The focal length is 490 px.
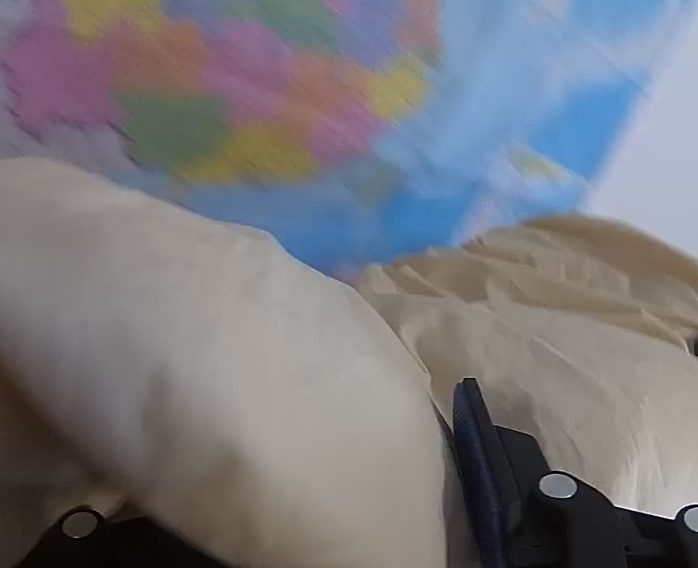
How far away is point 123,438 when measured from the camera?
0.07m

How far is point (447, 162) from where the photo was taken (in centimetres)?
42.3

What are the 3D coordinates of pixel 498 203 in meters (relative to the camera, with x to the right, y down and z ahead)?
(0.148, -0.080, 0.463)

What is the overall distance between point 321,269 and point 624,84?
1.192ft

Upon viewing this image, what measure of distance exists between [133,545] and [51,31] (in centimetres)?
36.4

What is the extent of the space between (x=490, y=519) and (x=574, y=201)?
1.576 ft

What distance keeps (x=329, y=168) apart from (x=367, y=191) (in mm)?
41

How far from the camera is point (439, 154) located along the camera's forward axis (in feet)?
1.37

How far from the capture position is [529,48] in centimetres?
37.4

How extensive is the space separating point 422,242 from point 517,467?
391mm

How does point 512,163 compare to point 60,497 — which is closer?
point 60,497

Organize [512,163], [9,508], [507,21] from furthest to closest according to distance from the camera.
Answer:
1. [512,163]
2. [507,21]
3. [9,508]

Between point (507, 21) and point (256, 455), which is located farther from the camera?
point (507, 21)

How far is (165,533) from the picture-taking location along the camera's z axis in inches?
2.95

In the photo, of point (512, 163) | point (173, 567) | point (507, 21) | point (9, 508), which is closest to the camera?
point (173, 567)

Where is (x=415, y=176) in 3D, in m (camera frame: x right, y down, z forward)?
(0.059, -0.096, 0.424)

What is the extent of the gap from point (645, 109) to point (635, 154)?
0.178 feet

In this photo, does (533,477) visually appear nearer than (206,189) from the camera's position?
Yes

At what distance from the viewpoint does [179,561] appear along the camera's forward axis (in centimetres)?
6.8

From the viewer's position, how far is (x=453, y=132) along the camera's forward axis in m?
0.41

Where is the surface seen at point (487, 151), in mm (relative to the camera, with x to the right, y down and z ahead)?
(126, -122, 427)

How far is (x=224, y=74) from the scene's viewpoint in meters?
0.34

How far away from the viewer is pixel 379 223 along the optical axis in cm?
44.3
